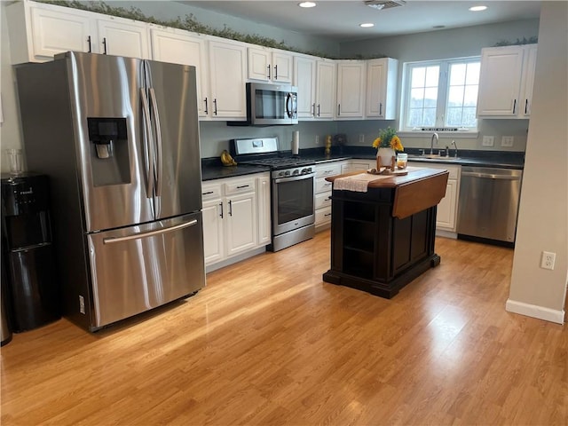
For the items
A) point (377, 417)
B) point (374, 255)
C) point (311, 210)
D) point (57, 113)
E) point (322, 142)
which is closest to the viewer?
point (377, 417)

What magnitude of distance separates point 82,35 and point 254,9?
6.12 feet

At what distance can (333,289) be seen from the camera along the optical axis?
354 cm

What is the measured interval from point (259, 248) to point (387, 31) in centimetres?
324

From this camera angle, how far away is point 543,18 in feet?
8.79

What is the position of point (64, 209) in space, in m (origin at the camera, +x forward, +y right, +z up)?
(2.76, -1.43, 0.03)

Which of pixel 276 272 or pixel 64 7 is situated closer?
pixel 64 7

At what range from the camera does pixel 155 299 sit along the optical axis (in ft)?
10.0

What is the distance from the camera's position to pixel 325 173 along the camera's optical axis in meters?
5.17

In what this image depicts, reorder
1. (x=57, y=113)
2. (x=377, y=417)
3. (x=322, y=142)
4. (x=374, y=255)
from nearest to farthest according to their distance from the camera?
1. (x=377, y=417)
2. (x=57, y=113)
3. (x=374, y=255)
4. (x=322, y=142)

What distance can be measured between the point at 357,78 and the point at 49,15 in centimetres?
381

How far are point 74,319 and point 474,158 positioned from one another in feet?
15.1

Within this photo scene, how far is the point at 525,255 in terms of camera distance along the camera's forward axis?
9.80 ft

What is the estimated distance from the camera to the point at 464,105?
536 cm

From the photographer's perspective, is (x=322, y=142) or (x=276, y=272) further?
(x=322, y=142)

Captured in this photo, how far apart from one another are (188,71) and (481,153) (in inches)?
151

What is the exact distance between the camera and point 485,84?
4.76 meters

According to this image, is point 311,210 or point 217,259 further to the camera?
point 311,210

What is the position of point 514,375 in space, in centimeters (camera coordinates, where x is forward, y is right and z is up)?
(234, 127, -90)

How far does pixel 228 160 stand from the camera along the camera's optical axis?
4539mm

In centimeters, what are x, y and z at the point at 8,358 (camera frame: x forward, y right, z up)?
(256, -166, -87)

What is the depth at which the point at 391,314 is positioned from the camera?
10.1ft

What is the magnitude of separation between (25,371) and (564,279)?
342cm
